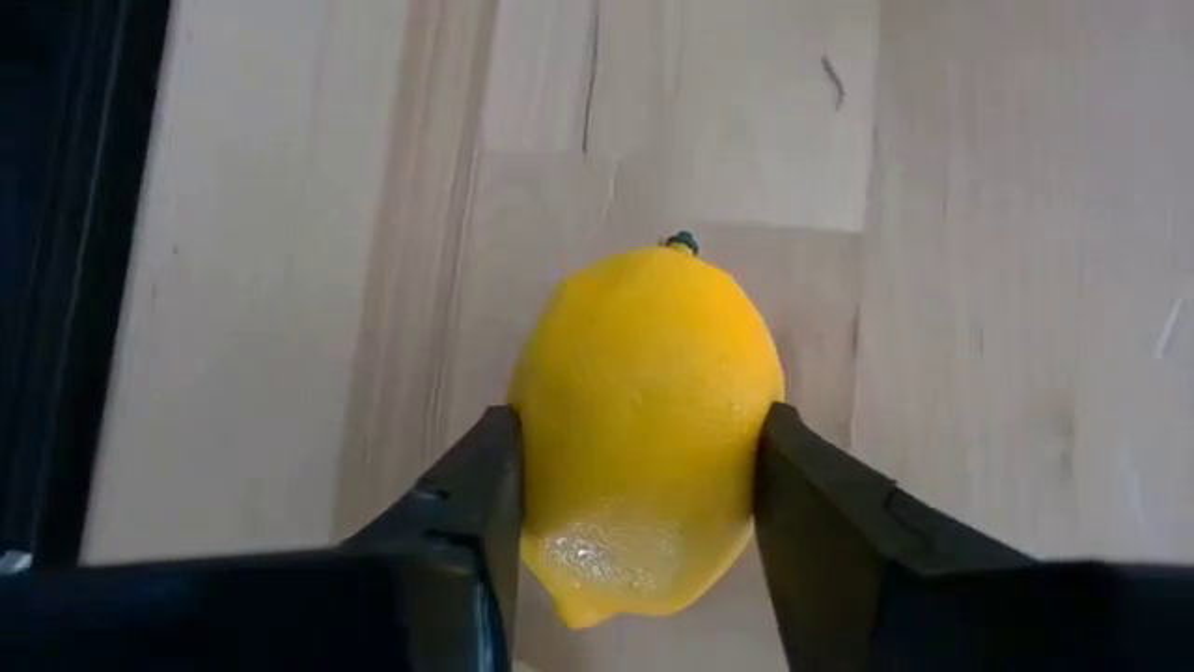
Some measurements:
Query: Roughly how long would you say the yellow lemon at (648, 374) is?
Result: 6.3 cm
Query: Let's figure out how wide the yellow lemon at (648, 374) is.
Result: 3.9 cm
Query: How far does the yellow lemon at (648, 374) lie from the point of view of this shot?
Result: 9.8 cm
